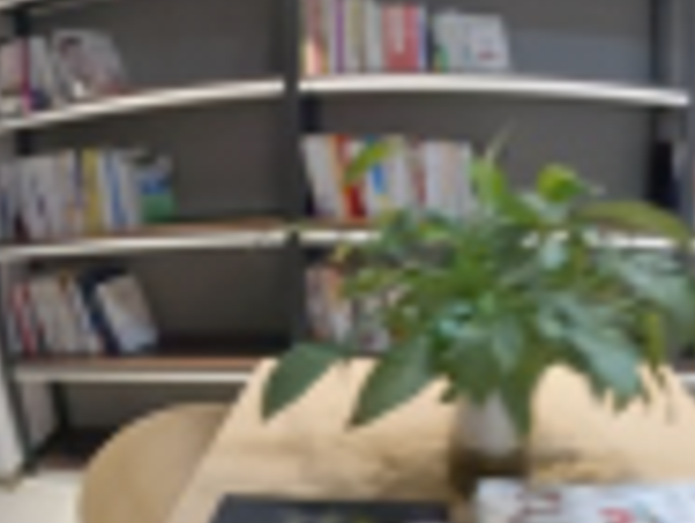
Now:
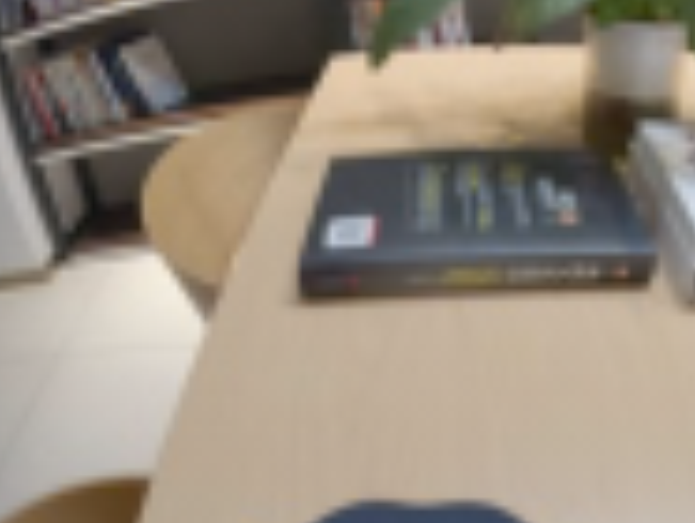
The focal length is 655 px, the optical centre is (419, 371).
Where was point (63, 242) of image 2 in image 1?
[31, 454]
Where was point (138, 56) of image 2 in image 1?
[114, 293]
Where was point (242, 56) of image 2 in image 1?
[210, 308]
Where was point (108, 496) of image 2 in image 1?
out of view
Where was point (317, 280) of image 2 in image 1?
out of view
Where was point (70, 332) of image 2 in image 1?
out of view
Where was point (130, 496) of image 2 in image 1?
out of view
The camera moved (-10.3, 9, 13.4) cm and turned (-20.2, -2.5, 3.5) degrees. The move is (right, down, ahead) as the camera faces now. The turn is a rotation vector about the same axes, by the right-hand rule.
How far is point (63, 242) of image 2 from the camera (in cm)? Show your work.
In image 1: (31, 454)
Lens distortion: too large to triangulate
Estimated depth ≈ 206.0 cm
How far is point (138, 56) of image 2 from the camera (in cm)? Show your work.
In image 1: (114, 293)
Lens distortion: too large to triangulate
Estimated depth ≈ 169.5 cm
